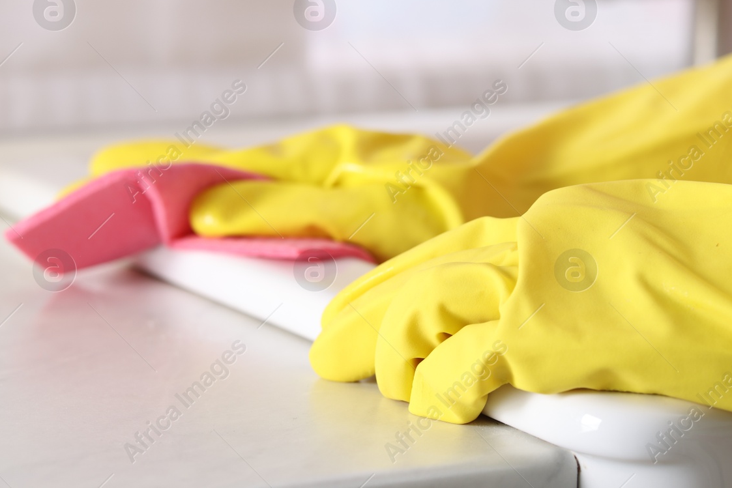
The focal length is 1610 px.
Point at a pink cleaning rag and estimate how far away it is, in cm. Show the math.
Location: (148, 219)
Edges: (14, 225), (367, 253)
Apparent span = sqrt((367 - 14)^2 + (253 - 225)^2) = 354 px
True span: about 12.8 cm
Depth = focal length * true span / apparent span = 1610 * 12.8 / 354 = 58.2 cm
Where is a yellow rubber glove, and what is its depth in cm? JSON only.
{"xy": [541, 157], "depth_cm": 60.3}
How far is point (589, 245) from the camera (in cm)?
44.1
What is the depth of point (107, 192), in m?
0.578
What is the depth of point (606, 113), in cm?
61.9
